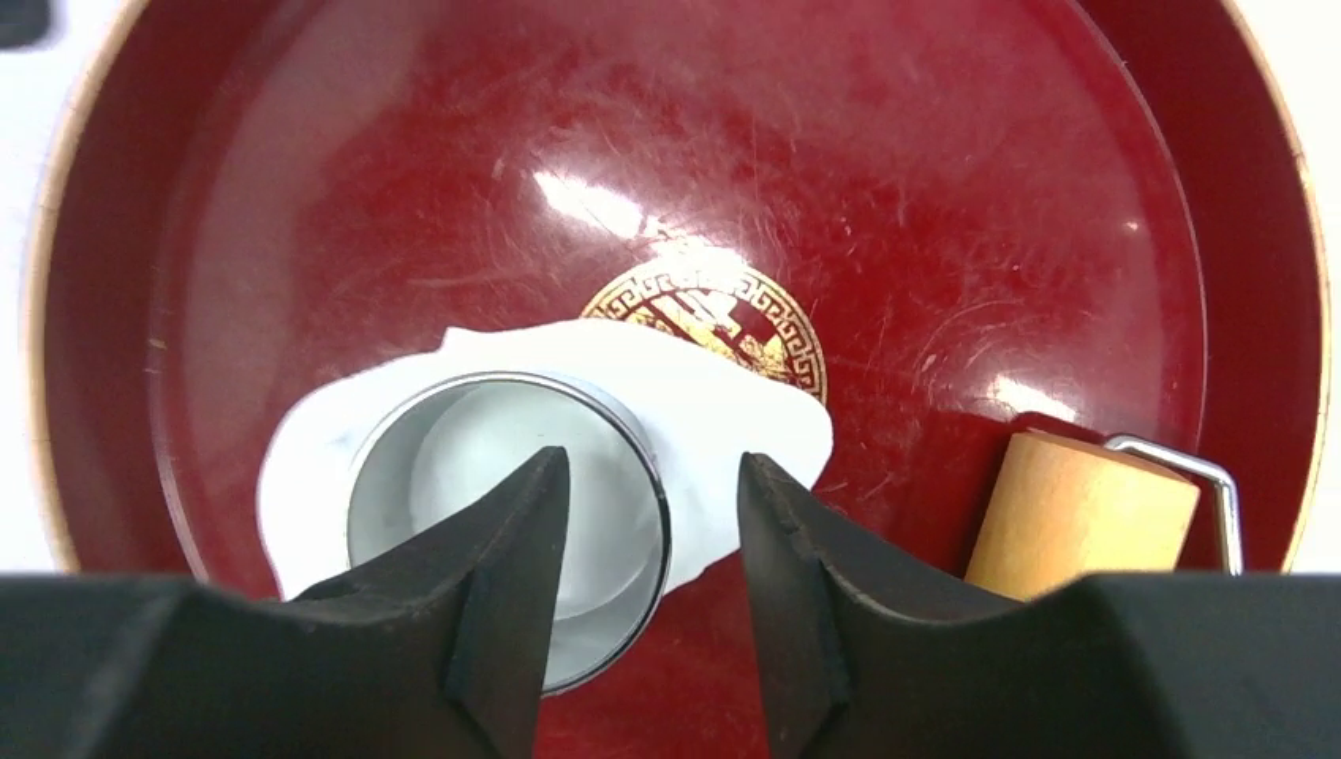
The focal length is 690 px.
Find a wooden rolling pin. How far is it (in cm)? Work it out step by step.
Location: (1076, 508)
Edges: (984, 515), (1239, 515)
Size in the image = 1239 - 984 = 255 px
True size ≈ 6.1 cm
Depth = focal length × true size / size in the image = 690 × 6.1 / 255 = 16.5 cm
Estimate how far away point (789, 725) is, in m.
0.086
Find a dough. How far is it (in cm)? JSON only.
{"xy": [710, 396], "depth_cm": 18.4}
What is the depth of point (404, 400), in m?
0.170
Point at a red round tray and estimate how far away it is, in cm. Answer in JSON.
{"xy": [951, 188], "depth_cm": 18.3}
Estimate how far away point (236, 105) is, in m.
0.174
